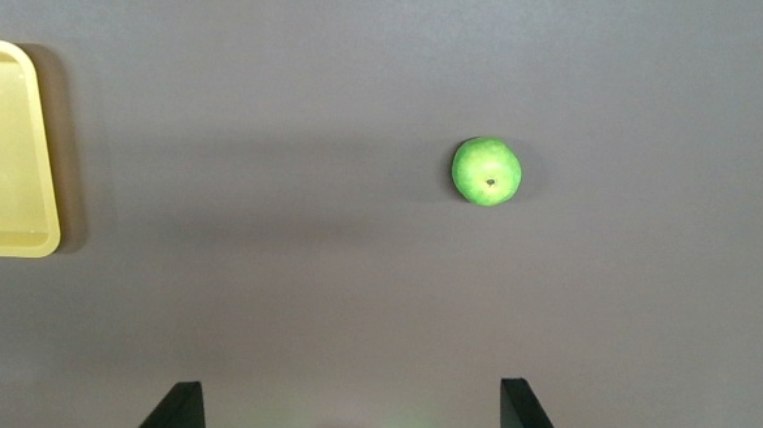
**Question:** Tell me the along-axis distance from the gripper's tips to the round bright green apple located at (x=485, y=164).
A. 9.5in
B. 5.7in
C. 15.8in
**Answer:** C

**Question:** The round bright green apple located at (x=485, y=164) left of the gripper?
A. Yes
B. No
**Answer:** B

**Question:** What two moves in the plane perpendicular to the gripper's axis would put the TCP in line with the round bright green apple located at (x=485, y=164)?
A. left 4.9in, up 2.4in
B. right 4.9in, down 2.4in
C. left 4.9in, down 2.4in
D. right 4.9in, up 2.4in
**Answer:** D

